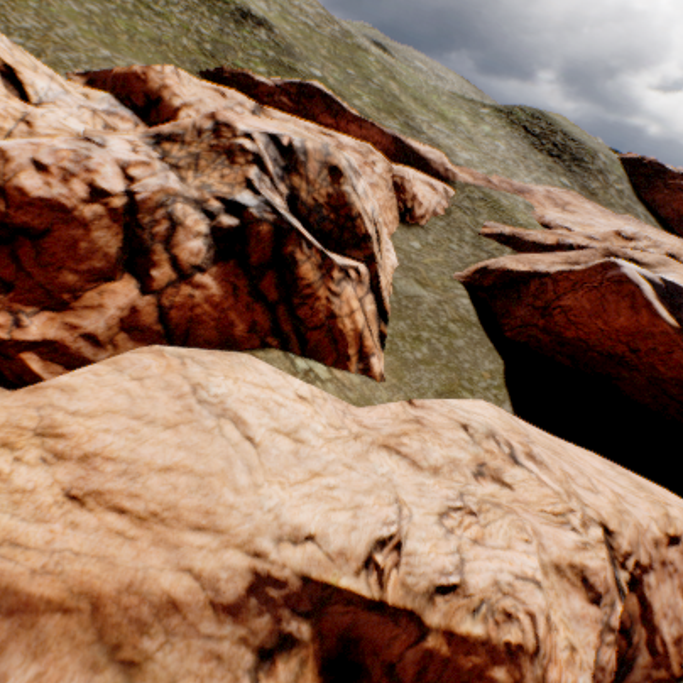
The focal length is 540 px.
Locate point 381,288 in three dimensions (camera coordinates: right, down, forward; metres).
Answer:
(1.54, -2.04, 20.18)

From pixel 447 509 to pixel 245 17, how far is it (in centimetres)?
4614

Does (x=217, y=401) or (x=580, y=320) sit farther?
(x=580, y=320)

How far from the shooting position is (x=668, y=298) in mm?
21937

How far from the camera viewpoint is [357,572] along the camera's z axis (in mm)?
9959

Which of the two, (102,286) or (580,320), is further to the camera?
(580,320)

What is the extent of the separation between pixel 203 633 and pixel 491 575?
16.9 ft

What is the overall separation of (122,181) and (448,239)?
20761mm

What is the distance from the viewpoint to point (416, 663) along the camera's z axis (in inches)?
365

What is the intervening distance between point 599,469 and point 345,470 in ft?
31.4

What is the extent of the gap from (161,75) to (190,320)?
52.6 feet

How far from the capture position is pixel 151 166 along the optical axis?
15326 millimetres

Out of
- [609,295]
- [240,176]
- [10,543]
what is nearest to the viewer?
[10,543]

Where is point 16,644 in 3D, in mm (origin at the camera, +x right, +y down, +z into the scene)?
(-4834, 4514, 8578)

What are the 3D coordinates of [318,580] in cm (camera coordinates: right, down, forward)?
(-37, 420, 977)

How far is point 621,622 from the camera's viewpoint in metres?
13.4

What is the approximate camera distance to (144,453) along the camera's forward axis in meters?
10.8

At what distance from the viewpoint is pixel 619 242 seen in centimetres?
3362

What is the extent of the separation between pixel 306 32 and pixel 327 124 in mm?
23422

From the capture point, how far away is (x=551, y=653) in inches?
387

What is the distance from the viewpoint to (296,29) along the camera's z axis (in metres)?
50.9

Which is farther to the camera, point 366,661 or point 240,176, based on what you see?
point 240,176

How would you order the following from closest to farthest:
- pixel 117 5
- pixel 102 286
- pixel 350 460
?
1. pixel 350 460
2. pixel 102 286
3. pixel 117 5
